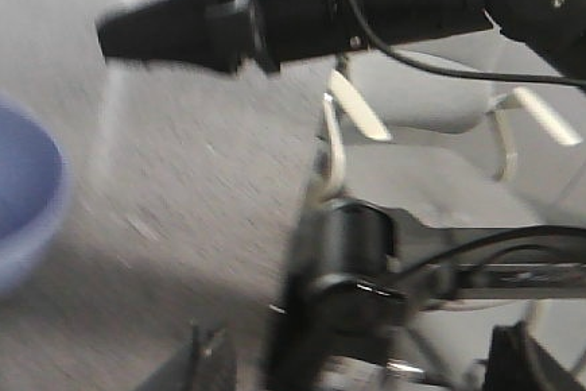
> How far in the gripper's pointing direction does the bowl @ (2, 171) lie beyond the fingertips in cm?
~31.4 cm.
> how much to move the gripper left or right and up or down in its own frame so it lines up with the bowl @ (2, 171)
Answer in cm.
23.1 cm to the left, then 7.4 cm down.
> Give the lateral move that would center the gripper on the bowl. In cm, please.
23.1 cm to the left.
